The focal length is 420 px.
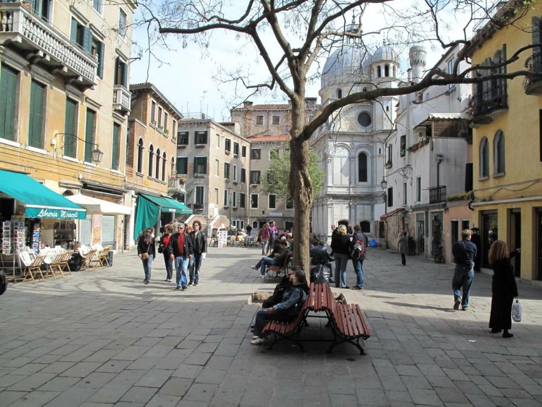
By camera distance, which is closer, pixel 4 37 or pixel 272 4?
pixel 272 4

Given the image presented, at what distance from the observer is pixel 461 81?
6461mm

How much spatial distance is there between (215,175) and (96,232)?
3069 centimetres

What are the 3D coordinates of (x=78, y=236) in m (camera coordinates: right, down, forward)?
(-7.72, 1.33, 16.91)

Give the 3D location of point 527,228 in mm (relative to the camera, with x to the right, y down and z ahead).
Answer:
(7728, 742, 12727)

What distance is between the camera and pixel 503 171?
578 inches

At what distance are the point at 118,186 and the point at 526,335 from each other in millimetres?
18599

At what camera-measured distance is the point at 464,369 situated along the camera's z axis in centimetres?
502

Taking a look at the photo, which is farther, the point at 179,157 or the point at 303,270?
the point at 179,157

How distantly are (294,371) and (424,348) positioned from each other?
2144mm

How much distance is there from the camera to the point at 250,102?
10.8m

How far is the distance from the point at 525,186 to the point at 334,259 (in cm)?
649

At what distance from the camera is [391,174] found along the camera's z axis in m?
31.3

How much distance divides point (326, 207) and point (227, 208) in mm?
12359

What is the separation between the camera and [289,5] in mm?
8258

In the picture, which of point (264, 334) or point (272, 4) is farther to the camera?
point (272, 4)

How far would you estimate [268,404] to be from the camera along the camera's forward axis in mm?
3924

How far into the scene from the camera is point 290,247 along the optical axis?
1384 centimetres

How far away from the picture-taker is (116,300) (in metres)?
9.05

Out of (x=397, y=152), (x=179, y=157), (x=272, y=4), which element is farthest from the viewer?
(x=179, y=157)

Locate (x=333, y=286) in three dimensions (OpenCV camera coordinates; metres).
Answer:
(1.71, 2.29, 11.66)

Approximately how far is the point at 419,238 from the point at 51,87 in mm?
20259

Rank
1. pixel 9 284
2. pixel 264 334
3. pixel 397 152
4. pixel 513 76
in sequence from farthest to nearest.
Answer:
1. pixel 397 152
2. pixel 9 284
3. pixel 513 76
4. pixel 264 334
